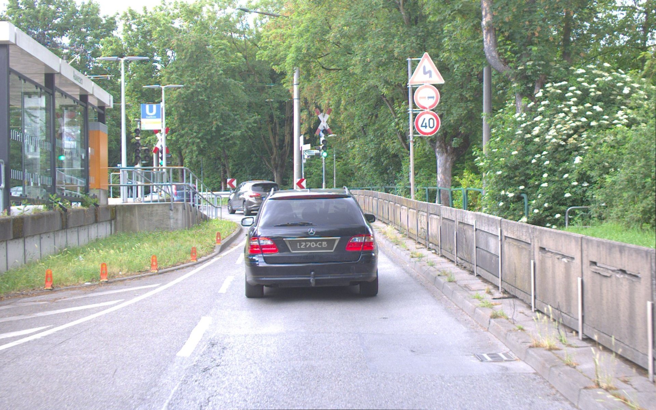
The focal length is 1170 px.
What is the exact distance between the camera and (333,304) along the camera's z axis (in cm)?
1488

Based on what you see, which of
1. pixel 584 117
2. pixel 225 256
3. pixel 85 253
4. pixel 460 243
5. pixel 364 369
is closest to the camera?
pixel 364 369

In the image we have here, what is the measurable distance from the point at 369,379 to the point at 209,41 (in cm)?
5962

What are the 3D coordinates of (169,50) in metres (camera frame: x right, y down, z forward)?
(-9.77, -9.31, 73.09)

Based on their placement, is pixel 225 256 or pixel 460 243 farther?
pixel 225 256

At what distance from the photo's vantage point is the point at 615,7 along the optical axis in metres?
31.3

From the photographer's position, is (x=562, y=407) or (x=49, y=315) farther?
(x=49, y=315)

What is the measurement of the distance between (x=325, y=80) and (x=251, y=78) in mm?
16280

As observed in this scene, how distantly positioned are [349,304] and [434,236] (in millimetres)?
8699

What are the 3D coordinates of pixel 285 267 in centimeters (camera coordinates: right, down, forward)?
(-50, 81, 1444)

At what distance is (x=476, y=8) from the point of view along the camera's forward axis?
96.1ft

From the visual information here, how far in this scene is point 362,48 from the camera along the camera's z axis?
50.1m

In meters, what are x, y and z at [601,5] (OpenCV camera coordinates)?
(6.77, -4.76, 28.77)

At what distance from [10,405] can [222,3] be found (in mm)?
68571

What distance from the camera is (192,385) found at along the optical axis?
9.03 meters

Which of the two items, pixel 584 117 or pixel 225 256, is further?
pixel 584 117

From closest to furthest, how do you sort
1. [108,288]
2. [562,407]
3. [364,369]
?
[562,407]
[364,369]
[108,288]

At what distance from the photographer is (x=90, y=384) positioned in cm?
904

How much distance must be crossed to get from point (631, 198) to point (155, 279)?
914cm

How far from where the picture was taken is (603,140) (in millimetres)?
25671

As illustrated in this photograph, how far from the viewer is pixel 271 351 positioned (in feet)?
35.8

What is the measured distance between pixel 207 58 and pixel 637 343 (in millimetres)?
60628

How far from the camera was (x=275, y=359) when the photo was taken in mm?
10378
